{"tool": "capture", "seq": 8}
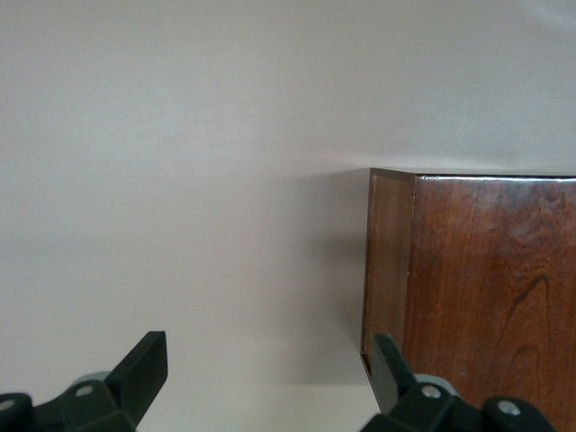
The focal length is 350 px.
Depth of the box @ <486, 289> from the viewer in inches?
15.9 in
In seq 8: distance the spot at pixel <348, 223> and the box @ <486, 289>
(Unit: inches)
9.8 in
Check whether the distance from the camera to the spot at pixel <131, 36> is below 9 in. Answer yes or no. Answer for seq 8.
no
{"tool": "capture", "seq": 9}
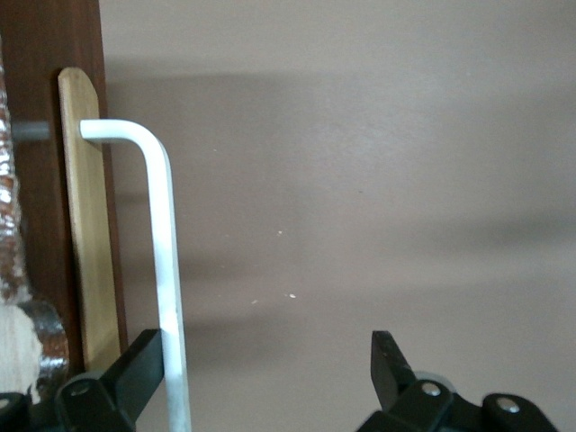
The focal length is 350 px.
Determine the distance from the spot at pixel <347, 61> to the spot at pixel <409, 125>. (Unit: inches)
3.0 in
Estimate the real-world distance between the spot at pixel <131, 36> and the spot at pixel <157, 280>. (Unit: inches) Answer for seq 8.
16.0 in
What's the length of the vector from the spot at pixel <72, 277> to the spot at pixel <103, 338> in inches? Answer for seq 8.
4.9 in
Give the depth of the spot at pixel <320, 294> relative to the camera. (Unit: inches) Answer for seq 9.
11.8 in
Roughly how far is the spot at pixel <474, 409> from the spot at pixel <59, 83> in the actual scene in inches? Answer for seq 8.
27.0 in
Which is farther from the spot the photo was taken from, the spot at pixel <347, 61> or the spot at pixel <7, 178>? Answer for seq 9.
the spot at pixel <347, 61>
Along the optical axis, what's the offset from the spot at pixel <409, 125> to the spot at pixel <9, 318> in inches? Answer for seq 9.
-7.1 in
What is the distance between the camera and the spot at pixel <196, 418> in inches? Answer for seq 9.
11.7 in
